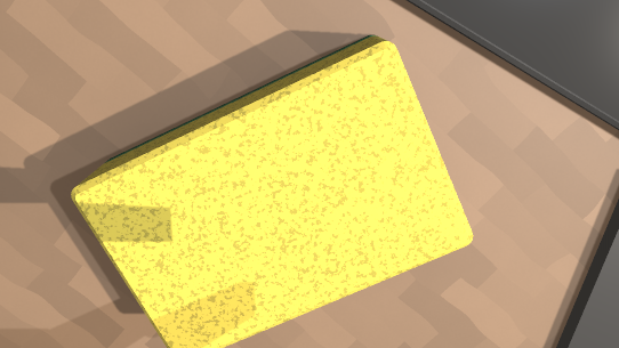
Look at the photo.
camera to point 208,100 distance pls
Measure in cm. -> Point 208,100 sits about 19.1cm away.
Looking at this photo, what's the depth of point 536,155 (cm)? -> Approximately 19.9cm.
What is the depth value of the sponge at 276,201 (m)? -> Around 0.166m.
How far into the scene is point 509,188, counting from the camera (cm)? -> That's 20.3cm.
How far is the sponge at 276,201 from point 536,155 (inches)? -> Just about 3.9in.
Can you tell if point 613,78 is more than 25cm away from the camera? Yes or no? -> No
